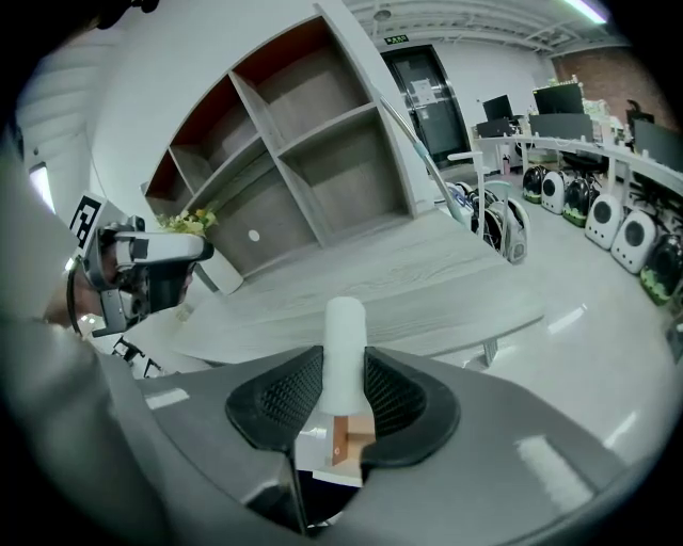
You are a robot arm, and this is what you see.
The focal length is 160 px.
From the viewpoint of this photo, the small white cylinder at (345,351) is 11cm away.
Depth comparison of the spot at (473,163) and the spot at (407,182): the farther is the spot at (473,163).
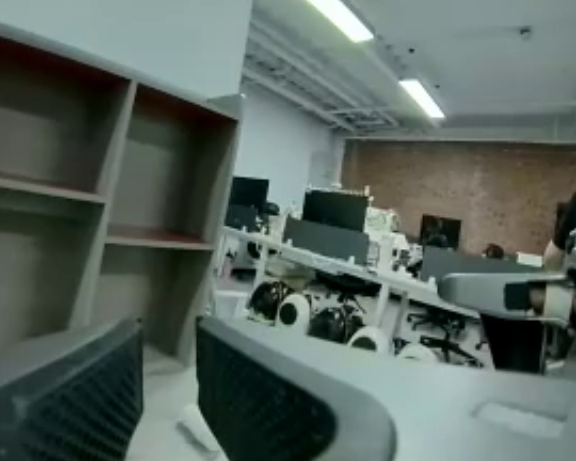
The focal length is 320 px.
From the viewpoint of this photo, the spot at (120,278) is 63cm away.
Depth comparison of the spot at (368,118) and the spot at (408,312): the farther is the spot at (368,118).
